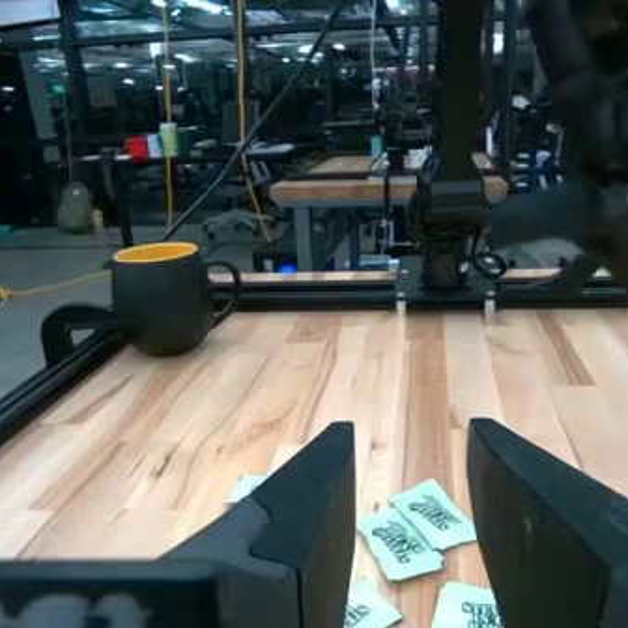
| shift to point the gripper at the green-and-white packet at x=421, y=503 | 27 mm right / 174 mm down |
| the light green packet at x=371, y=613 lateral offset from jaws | 6 mm left |
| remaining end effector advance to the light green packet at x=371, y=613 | 144 mm |
